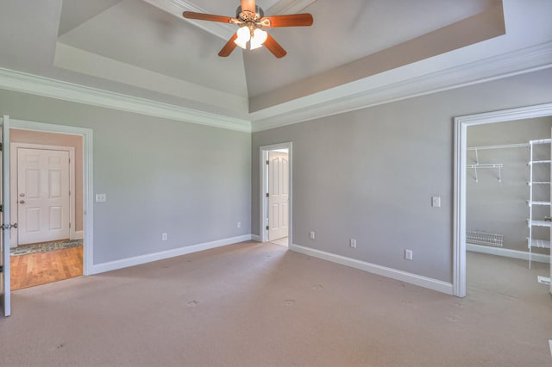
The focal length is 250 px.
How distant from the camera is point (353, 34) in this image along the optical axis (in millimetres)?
2781

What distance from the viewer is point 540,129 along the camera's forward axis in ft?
13.4

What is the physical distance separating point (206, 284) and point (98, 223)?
1.91 metres

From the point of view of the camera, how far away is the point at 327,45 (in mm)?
3033

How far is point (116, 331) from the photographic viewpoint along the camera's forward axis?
230cm

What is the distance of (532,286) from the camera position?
320cm

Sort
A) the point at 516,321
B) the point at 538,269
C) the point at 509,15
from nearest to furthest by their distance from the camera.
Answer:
the point at 509,15 < the point at 516,321 < the point at 538,269

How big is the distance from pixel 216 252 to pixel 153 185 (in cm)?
167

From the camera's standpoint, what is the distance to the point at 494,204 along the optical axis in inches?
179

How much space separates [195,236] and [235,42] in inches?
143

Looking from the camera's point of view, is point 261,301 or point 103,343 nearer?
point 103,343

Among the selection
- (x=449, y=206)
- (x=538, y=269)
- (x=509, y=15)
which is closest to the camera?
(x=509, y=15)

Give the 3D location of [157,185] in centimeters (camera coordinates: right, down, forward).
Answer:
(-205, 4, 428)

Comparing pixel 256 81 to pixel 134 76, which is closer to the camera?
pixel 134 76

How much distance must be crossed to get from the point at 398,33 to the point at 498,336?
3.07m

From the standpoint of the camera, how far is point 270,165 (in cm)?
560

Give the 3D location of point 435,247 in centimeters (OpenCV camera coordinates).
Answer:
(203, 82, 314)

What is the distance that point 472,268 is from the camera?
387 centimetres

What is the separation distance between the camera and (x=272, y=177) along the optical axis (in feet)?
18.4

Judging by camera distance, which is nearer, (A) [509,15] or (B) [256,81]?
(A) [509,15]

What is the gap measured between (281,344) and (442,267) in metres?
2.27

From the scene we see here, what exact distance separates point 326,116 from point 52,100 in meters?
3.99

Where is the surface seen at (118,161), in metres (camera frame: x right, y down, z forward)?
(-2.46, -0.34, 3.87)
